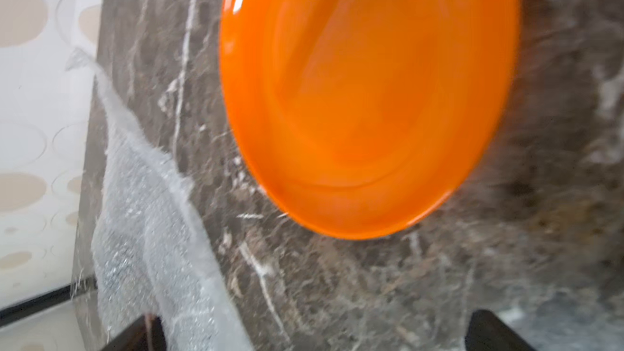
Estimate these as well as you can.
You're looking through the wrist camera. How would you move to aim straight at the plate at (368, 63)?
right: 0.022 meters and up: 0.057 meters
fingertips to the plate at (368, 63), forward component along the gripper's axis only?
about 0.074 meters
